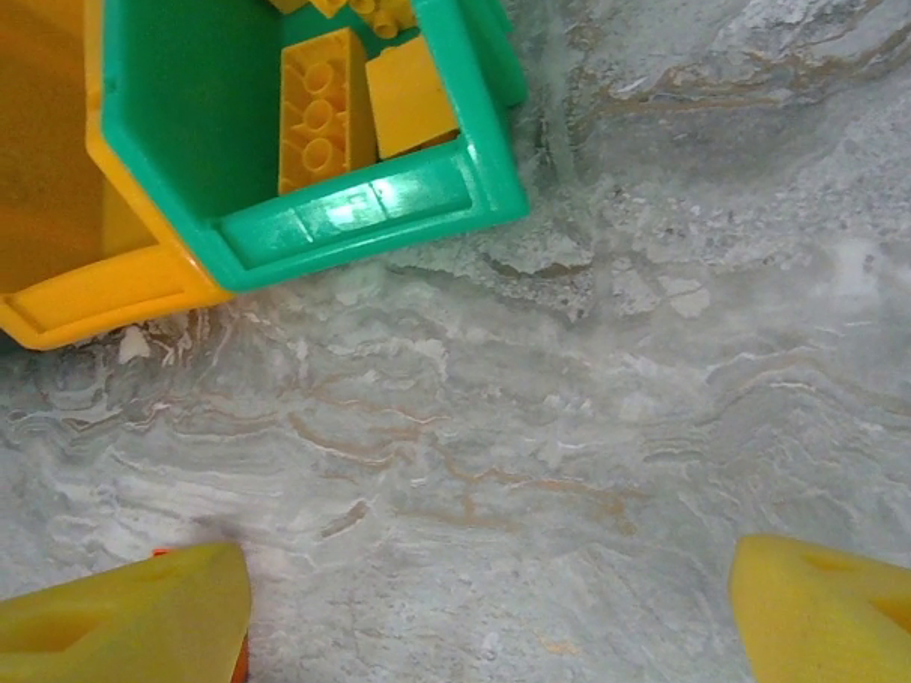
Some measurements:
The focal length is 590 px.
For the jaws to reach the green bin seen at (361,209), they need to travel 0.040 meters to the left, 0.031 meters up and 0.121 meters forward.
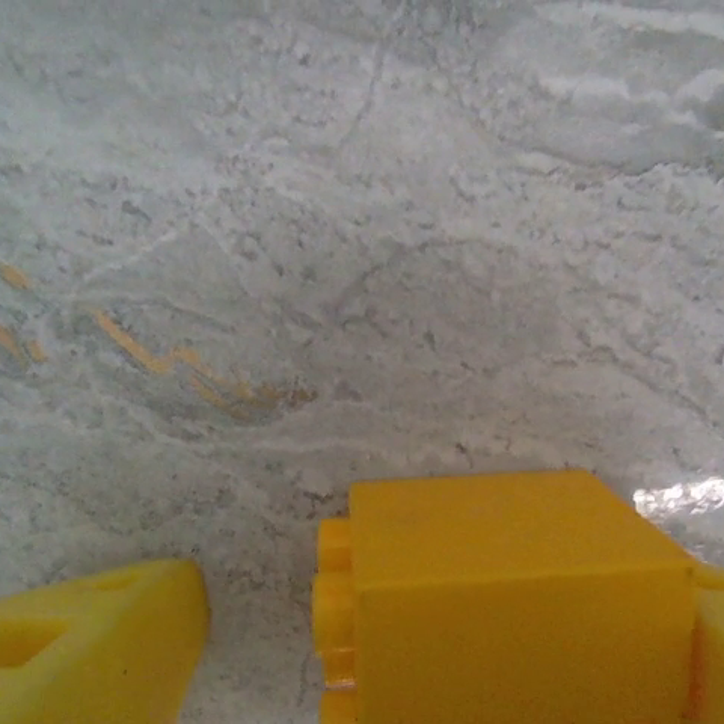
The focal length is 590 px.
For the jaws to reach the yellow brick seen at (515,581), they need to travel 0.011 meters to the right, 0.023 meters up and 0.022 meters back.
